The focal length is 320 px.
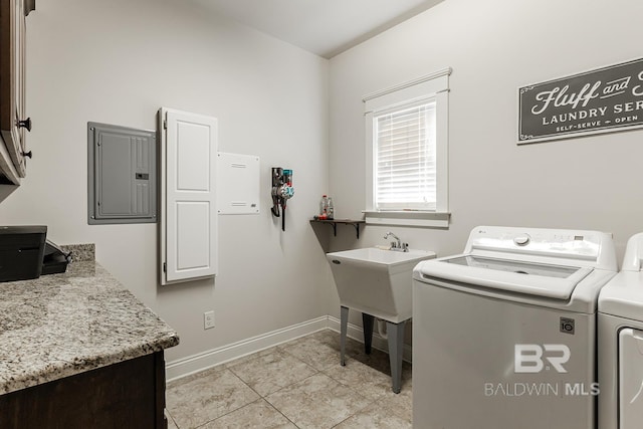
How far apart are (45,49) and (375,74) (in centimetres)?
223

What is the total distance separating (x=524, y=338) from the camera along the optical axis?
1203 mm

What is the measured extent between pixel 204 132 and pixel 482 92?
74.9 inches

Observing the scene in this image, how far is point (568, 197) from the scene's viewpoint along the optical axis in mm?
1781

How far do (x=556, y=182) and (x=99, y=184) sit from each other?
8.71ft

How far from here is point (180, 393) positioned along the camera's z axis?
209 cm

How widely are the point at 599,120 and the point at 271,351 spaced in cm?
267

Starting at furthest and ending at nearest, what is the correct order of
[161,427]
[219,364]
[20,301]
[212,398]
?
[219,364] → [212,398] → [20,301] → [161,427]

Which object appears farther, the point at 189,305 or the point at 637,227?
the point at 189,305

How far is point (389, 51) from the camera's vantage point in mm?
2666

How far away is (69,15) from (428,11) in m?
2.32

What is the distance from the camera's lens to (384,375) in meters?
2.33

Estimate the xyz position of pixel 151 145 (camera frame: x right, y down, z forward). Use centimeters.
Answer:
(-112, -45, 212)

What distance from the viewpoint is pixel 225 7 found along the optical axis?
238 cm

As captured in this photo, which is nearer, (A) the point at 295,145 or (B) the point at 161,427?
(B) the point at 161,427

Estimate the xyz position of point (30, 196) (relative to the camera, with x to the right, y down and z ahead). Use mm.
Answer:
(-1576, -98, 1757)

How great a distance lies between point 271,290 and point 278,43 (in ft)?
7.08

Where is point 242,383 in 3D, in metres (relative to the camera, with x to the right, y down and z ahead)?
(-0.54, 1.15, 2.21)

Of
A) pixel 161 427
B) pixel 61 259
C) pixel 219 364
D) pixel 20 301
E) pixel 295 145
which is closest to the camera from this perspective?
pixel 161 427

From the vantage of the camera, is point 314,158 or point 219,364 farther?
point 314,158

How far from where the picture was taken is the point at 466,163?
2201mm

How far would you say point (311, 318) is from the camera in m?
3.11

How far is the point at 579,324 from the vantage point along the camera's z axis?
42.9 inches
